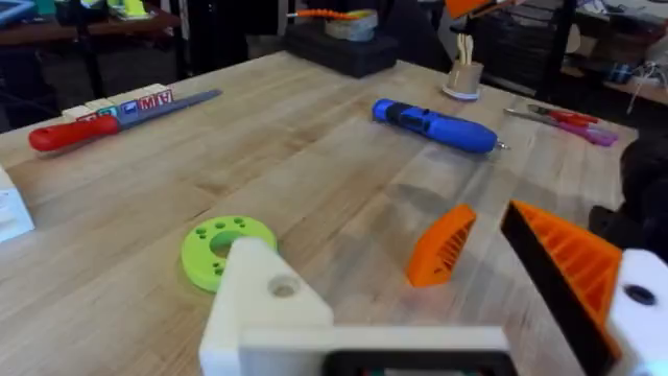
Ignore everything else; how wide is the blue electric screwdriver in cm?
4

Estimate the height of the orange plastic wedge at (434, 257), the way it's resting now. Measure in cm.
8

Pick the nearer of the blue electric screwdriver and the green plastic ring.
green plastic ring

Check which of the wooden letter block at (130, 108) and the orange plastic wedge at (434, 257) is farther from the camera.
wooden letter block

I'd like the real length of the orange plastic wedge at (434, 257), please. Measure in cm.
9

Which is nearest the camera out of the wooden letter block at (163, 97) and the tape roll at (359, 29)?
wooden letter block

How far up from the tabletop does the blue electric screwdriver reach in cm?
4

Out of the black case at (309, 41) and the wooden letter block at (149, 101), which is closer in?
wooden letter block

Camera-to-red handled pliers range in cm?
75

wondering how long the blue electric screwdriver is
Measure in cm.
23

